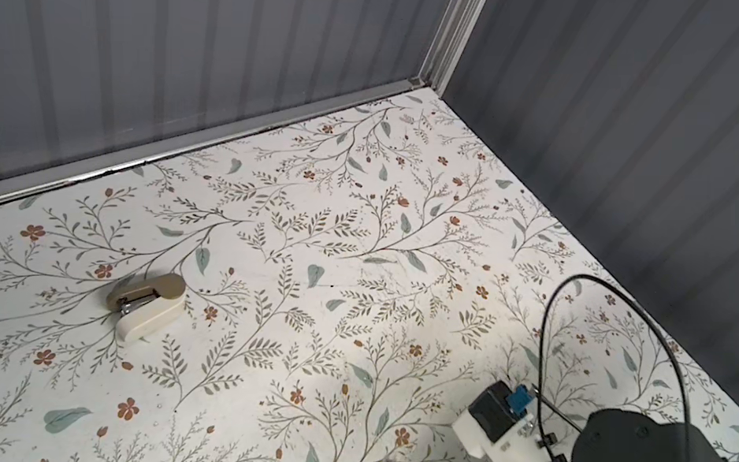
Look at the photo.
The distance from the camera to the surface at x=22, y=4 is 17.9 inches.
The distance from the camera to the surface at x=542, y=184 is 33.2 inches.
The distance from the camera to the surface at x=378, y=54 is 32.0 inches.
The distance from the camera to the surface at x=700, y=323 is 28.6 inches.
